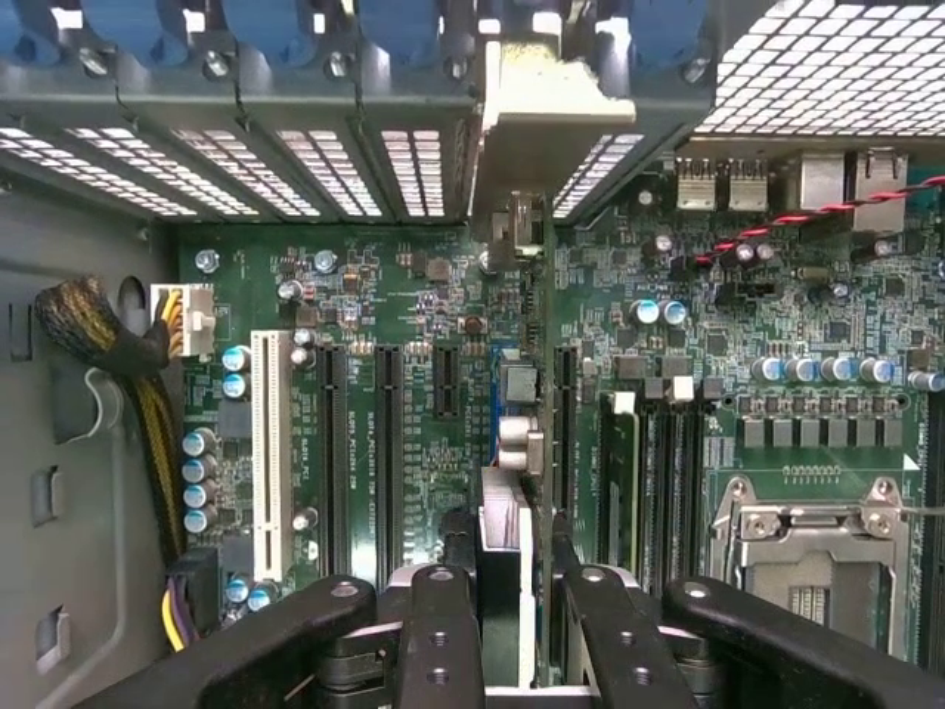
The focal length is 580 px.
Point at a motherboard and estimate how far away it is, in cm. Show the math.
Location: (740, 390)
Endpoints: (184, 384), (928, 423)
Apparent size = √((928 - 184)² + (423 - 384)²) = 745 px
Physical size ≈ 27.4 cm
Depth = focal length × physical size / apparent size = 580 × 27.4 / 745 = 21.3 cm
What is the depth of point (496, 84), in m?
0.095
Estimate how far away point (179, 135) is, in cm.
11.4
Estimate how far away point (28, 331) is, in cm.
14.2
